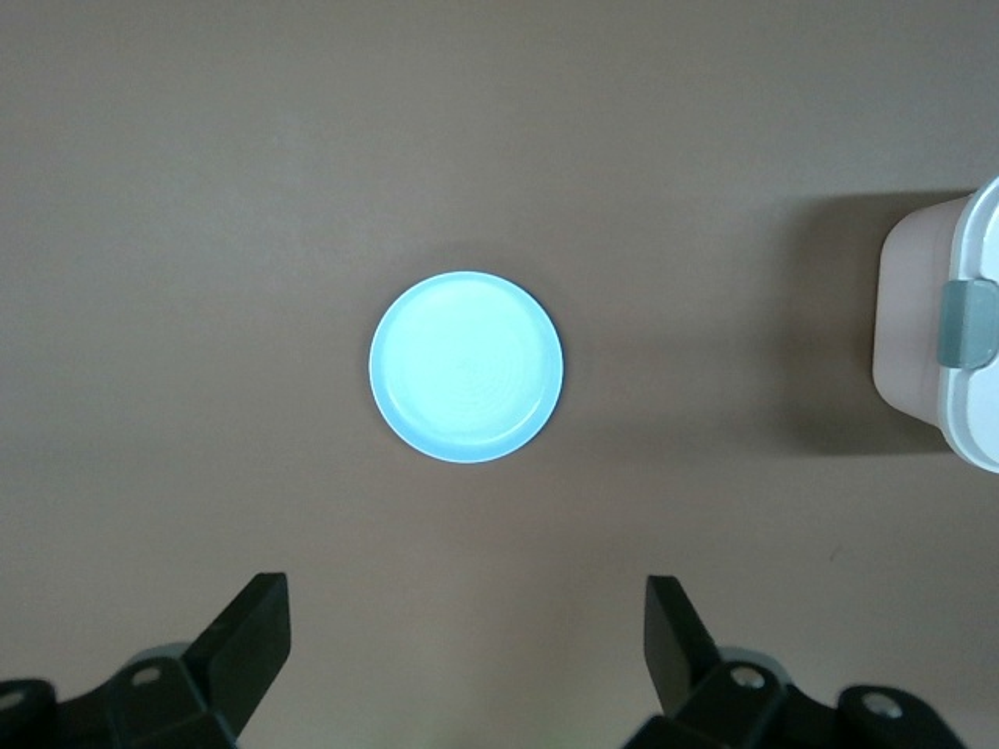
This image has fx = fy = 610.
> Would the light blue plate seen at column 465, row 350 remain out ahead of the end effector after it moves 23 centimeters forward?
yes
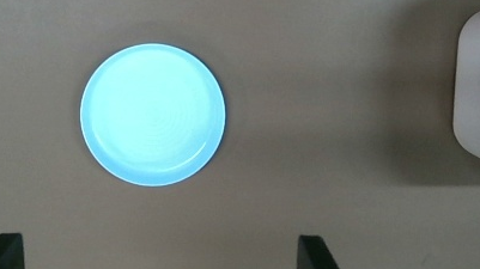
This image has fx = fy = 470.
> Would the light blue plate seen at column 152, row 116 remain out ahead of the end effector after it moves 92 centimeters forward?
no
